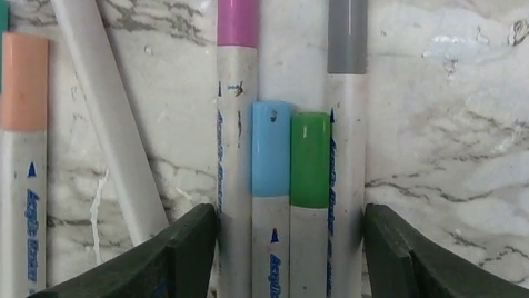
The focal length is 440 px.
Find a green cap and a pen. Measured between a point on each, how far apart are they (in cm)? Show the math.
Green cap: pixel (309, 126), depth ~ 13.7 cm
Pen: pixel (25, 53), depth ~ 13.4 cm
Difference in the image plane ~ 9.1 cm
Depth difference = 13.7 - 13.4 = 0.3 cm
Straight-line distance = sqrt(difference in the image plane**2 + depth difference**2) = sqrt(9.1**2 + 0.3**2) = 9.1 cm
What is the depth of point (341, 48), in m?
0.137
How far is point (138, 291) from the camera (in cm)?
8.1
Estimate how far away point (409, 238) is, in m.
0.108
